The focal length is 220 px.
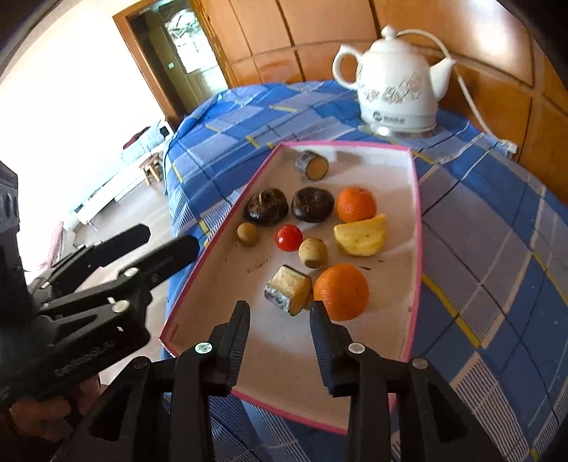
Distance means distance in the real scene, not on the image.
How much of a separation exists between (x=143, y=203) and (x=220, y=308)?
6.239ft

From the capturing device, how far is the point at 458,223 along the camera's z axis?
17.4 centimetres

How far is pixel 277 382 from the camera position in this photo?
0.472 ft

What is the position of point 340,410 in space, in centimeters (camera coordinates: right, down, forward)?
(4.3, 11.4, 11.9)

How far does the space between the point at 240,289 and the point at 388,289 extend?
133mm

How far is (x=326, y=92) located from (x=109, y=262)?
65.7 cm

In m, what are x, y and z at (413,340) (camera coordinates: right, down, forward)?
(0.103, 0.071, 0.133)

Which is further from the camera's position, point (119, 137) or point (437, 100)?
point (119, 137)

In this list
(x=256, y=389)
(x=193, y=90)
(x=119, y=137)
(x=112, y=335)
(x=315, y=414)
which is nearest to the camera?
(x=112, y=335)

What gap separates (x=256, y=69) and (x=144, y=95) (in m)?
1.85

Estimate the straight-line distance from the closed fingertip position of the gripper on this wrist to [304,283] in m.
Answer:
0.03

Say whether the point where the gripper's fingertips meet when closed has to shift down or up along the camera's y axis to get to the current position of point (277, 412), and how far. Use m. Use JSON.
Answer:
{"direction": "down", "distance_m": 0.068}

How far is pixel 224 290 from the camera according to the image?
8.14 inches

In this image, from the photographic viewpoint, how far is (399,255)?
0.17 meters

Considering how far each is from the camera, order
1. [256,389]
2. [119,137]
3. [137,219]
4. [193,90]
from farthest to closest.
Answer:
[193,90] → [119,137] → [137,219] → [256,389]

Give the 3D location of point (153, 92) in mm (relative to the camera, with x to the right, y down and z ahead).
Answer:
(-1397, -1717, 1649)

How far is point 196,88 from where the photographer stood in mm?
3048

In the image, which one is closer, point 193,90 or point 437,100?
point 437,100

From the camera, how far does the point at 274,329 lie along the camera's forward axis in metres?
0.17

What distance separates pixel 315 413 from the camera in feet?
0.40

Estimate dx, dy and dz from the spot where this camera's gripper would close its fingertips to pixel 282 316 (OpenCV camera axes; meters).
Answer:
(0.001, 0.020, 0.046)

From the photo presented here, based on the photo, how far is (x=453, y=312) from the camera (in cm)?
13.3

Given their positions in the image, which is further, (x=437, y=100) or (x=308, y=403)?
(x=437, y=100)

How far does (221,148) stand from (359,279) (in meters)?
0.41

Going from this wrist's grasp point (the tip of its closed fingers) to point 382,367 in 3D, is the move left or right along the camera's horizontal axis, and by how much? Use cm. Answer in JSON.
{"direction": "right", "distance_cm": 3.7}

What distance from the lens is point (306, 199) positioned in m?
0.21

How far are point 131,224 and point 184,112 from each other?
2891mm
